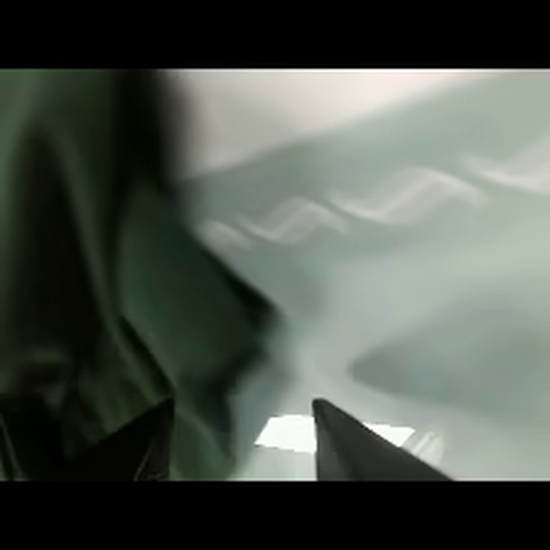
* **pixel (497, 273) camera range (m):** 0.13
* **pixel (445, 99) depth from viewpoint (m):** 0.12
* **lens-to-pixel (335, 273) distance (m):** 0.16
